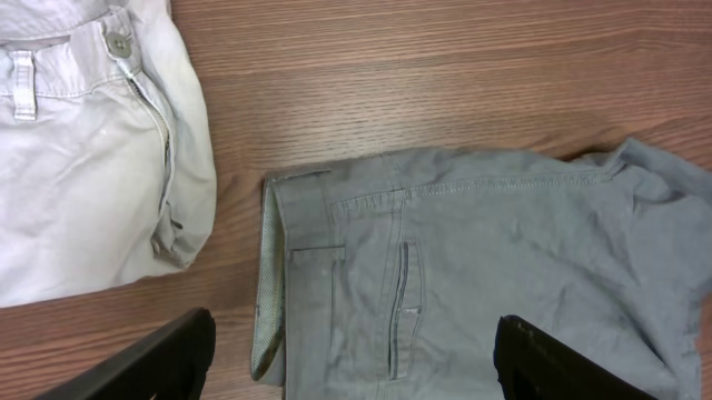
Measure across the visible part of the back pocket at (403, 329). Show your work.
True span ≈ 13.5 cm
Endpoints: (397, 378), (415, 244)
Span in pixels = √((415 - 397)² + (378 - 244)²) = 135 px
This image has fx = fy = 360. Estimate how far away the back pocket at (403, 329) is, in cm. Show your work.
Distance from the camera = focal length · true span / span in pixels = 360 · 13.5 / 135 = 36.0 cm
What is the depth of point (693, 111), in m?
0.417
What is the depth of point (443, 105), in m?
0.364
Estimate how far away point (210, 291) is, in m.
0.334
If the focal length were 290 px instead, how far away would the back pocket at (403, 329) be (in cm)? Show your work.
Distance from the camera = focal length · true span / span in pixels = 290 · 13.5 / 135 = 29.0 cm
